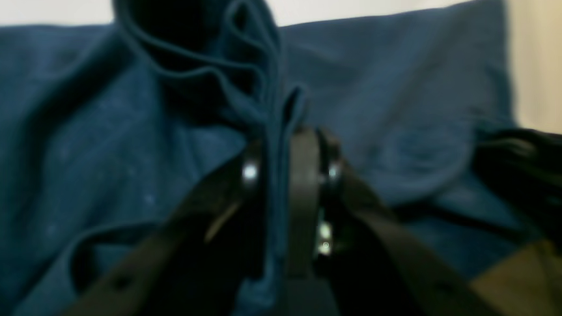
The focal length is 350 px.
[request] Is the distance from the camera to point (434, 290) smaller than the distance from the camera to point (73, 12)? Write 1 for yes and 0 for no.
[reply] 1
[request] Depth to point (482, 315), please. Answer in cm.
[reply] 6 centimetres.
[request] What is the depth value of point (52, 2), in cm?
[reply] 20 centimetres.
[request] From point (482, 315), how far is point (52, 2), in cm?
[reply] 24 centimetres.
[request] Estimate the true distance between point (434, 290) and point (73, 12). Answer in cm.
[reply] 23 centimetres.
